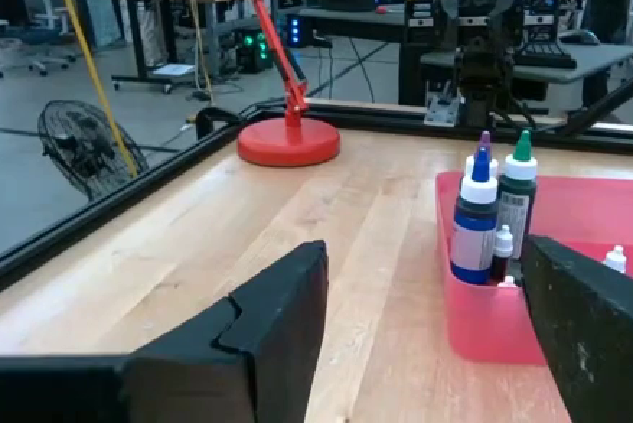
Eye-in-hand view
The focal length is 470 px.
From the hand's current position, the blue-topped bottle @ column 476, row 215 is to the right.
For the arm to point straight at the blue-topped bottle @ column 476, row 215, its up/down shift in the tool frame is 103 mm down.
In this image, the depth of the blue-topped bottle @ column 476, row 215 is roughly 363 mm.
